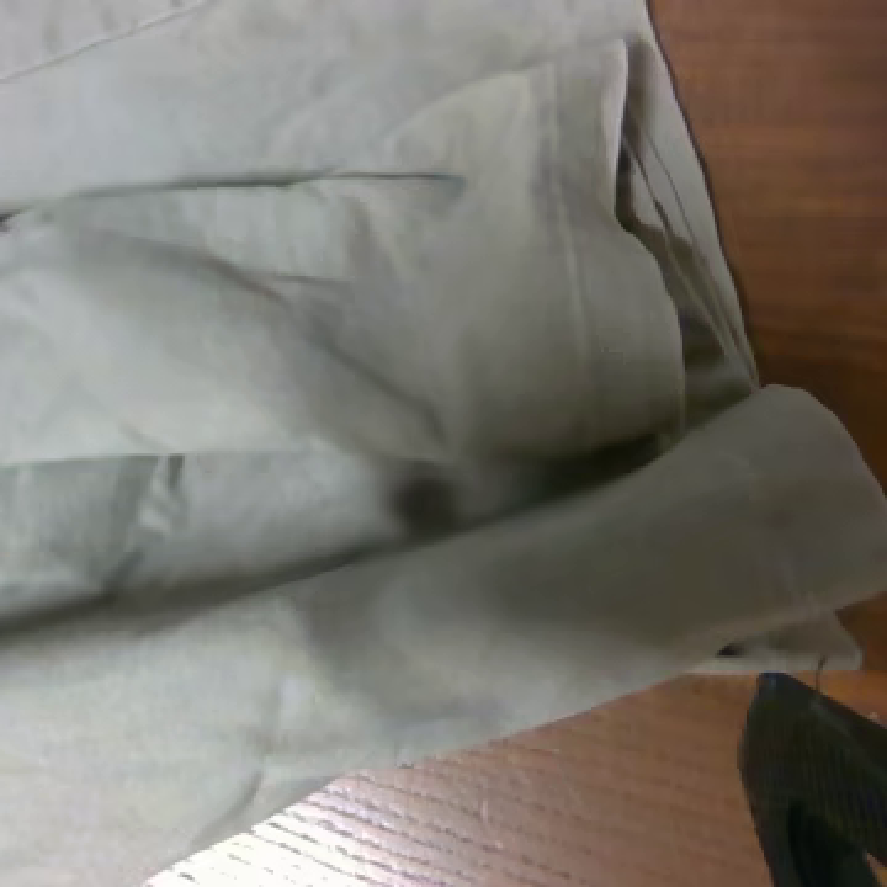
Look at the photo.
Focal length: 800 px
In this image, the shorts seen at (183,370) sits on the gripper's left.
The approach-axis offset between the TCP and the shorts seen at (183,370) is thirteen centimetres.
